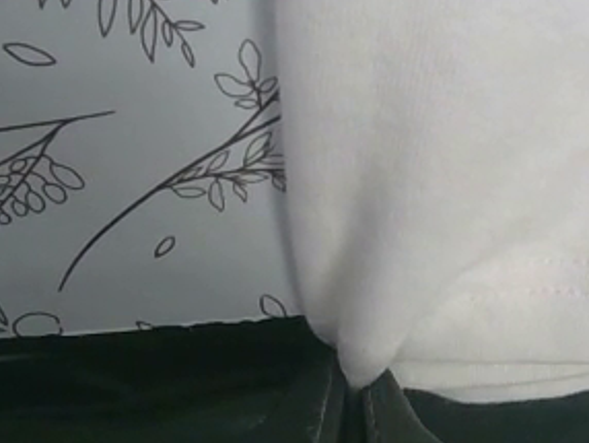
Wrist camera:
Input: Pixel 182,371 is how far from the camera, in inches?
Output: 5.4 inches
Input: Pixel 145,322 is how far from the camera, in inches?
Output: 5.1 inches
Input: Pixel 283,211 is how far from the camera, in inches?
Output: 4.8 inches
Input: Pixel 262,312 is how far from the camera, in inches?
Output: 5.2 inches
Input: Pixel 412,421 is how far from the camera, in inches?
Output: 4.1 inches
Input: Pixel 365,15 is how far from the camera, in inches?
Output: 4.1 inches
